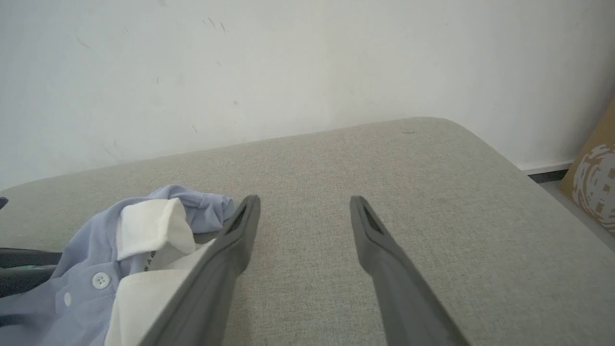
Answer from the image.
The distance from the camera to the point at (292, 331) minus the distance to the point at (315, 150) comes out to -0.212 meters.
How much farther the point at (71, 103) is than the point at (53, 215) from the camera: 0.193 meters.
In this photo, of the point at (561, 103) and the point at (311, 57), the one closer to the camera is the point at (311, 57).
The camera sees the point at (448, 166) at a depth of 0.331 meters.
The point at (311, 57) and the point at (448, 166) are 0.347 meters apart.
